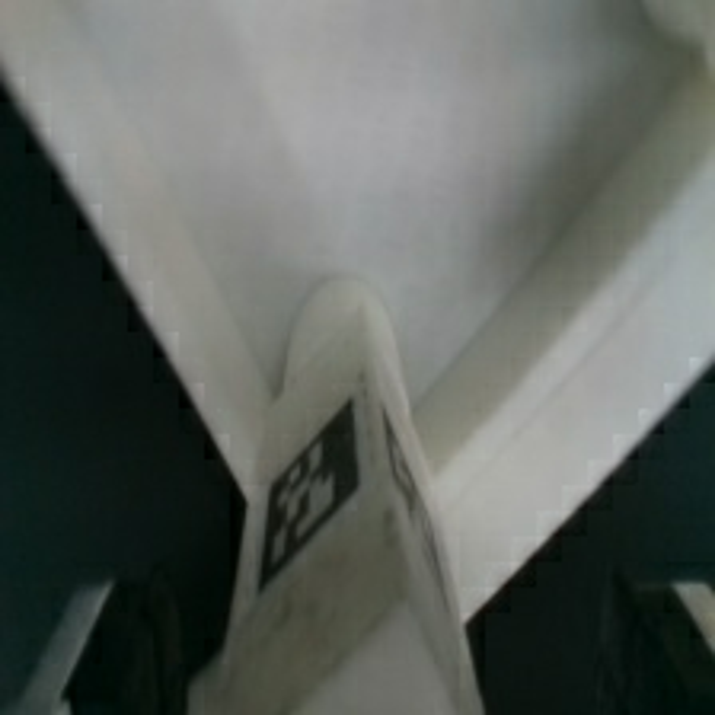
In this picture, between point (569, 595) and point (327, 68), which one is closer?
point (327, 68)

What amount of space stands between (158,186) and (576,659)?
0.166 metres

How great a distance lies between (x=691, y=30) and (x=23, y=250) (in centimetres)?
18.3

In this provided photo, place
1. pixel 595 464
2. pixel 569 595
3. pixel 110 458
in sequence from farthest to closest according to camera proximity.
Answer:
pixel 569 595, pixel 110 458, pixel 595 464

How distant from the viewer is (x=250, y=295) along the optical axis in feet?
0.481

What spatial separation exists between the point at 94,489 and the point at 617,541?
173 mm

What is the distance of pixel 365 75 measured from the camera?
0.137 metres

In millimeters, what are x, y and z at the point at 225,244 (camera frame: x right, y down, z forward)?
(-39, -17, 143)

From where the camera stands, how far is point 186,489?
0.160 metres

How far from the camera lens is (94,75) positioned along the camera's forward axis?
131 mm

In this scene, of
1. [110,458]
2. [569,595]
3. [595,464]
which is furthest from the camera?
[569,595]

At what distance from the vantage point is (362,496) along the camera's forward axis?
88 millimetres

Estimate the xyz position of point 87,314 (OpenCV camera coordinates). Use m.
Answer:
(-0.079, -0.006, 0.146)

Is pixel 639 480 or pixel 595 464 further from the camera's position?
pixel 639 480

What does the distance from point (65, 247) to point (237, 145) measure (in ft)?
0.169

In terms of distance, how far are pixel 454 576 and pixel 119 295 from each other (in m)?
0.105

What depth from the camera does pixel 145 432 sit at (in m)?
0.155

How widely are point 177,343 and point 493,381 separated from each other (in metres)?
0.083

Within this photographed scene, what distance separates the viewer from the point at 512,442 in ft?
0.436

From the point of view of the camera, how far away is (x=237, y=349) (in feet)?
0.461

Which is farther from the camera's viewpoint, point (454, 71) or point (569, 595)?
point (569, 595)

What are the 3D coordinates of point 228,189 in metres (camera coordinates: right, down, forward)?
(-0.037, -0.025, 0.141)

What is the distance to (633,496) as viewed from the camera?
171mm
